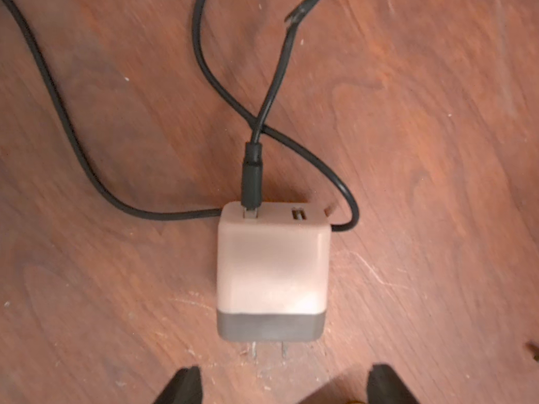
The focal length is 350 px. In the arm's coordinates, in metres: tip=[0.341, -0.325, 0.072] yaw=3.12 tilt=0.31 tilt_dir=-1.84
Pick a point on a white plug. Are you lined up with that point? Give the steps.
White plug: pixel (272, 263)
Spot straight below the gripper: (281, 307)
Gap right in the image ≈ -0.003 m
Gap up in the image ≈ 0.016 m
Image right, in the arm's axes = (cos(yaw), sin(yaw)) = (cos(3.12), sin(3.12)) = (-1.000, 0.022)
Image up, in the arm's axes = (-sin(yaw), cos(yaw)) = (-0.022, -1.000)
Move = gap right · image right + gap up · image up = -0.003 · (-1.000, 0.022) + 0.016 · (-0.022, -1.000) = (0.003, -0.016) m
Target = tip + move = (0.341, -0.325) + (0.003, -0.016) = (0.344, -0.341) m
Distance to move = √(0.003² + (-0.016)²) = 0.016 m
Lined up (within 0.02 m)? 0.016 < 0.02, so yes
